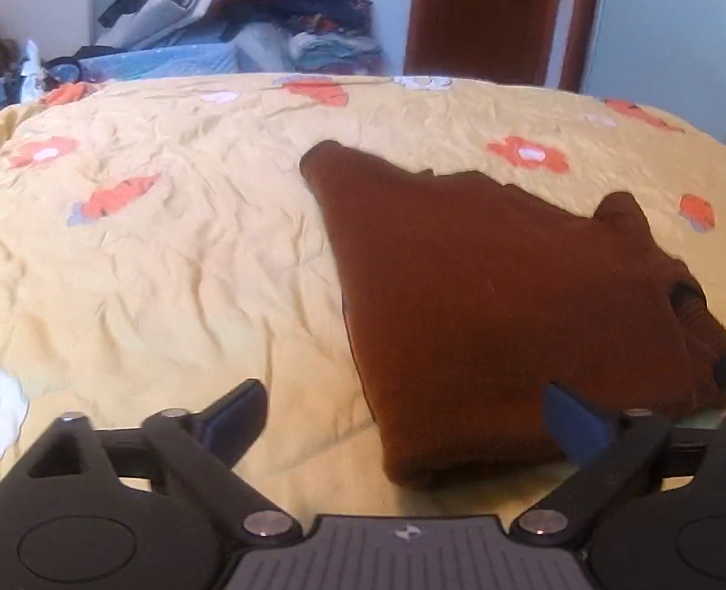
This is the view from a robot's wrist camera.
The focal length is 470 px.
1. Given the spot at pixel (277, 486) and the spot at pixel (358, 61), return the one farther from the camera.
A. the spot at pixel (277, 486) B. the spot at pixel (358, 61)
B. the spot at pixel (358, 61)
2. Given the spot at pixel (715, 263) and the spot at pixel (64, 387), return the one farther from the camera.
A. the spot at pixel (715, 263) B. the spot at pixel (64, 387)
A. the spot at pixel (715, 263)
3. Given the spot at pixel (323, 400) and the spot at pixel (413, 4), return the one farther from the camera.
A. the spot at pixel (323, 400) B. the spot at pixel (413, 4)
B. the spot at pixel (413, 4)
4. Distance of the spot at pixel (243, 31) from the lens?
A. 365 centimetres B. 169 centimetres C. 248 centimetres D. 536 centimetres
B. 169 centimetres
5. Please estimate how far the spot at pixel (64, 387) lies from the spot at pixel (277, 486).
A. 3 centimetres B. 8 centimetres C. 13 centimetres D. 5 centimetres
C. 13 centimetres
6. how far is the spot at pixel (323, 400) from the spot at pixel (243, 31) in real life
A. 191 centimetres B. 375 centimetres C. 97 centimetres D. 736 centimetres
A. 191 centimetres
